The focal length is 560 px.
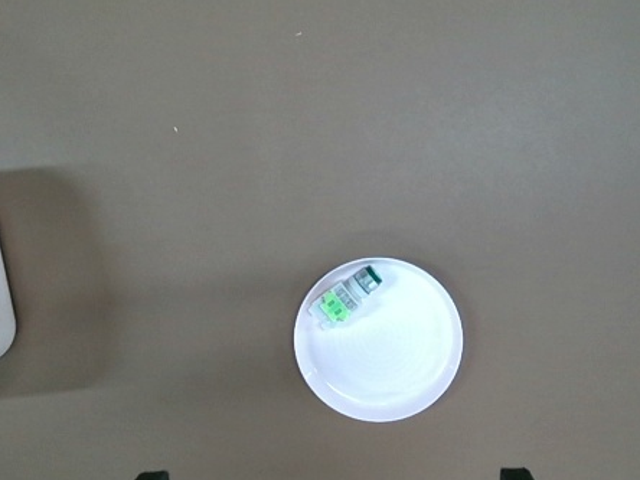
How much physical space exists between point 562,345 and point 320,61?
0.403m

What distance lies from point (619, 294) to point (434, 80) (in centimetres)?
30.5

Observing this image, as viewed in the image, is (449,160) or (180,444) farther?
(180,444)

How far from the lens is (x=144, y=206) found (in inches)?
25.23

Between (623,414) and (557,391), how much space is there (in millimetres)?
80

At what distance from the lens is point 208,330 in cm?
64.2

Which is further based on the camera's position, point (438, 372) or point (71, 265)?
point (71, 265)

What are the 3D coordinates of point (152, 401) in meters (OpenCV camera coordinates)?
(-0.195, 0.188, 0.658)

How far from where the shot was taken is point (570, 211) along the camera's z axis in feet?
1.890

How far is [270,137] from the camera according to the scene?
616 mm

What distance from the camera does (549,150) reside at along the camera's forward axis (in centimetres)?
57.5

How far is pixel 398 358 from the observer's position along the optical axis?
0.611 meters

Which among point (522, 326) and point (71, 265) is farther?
point (71, 265)

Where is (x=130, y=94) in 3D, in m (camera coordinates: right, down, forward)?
(-0.203, -0.156, 0.634)

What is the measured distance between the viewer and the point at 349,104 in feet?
1.973

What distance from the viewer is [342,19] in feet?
1.956

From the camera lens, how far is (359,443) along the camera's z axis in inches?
24.69

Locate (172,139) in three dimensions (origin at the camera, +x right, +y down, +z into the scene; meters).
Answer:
(-0.159, -0.109, 0.631)

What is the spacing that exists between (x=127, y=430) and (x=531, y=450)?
470mm

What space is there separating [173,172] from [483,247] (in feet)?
1.141

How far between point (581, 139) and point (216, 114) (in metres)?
0.389
